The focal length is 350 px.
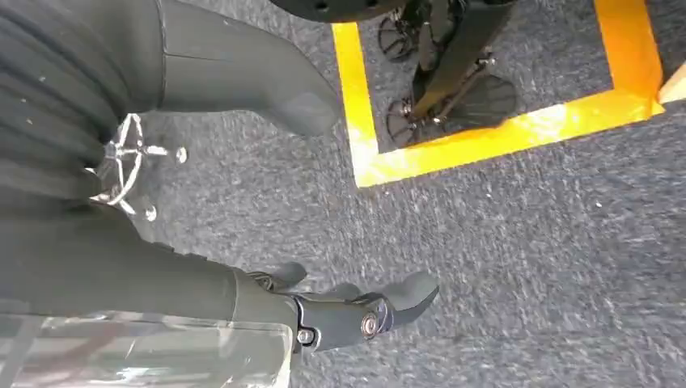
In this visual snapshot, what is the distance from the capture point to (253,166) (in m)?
0.859

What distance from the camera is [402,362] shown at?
2.141ft

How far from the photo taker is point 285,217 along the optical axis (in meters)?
0.802

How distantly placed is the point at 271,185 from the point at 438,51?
52.7 centimetres

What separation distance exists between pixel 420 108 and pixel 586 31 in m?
0.293

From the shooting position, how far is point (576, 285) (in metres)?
0.538

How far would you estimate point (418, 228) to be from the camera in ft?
2.156

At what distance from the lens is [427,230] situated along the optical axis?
2.127ft

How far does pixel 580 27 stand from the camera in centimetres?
55.7

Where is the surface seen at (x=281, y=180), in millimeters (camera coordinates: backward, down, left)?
(-815, -37, 142)

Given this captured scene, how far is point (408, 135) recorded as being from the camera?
0.670 m

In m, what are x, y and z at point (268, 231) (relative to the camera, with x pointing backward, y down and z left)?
(-0.823, 0.082, 0.174)

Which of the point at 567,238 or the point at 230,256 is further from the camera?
the point at 230,256

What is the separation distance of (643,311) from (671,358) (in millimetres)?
66

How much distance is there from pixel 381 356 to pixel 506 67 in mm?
578

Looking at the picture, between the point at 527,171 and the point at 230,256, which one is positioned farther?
the point at 230,256

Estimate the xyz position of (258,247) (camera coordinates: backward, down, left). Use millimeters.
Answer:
(-834, 122, 202)

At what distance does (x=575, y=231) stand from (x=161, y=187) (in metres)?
1.011

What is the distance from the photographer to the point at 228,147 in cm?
90.1

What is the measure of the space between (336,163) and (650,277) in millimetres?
554

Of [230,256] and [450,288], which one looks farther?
[230,256]
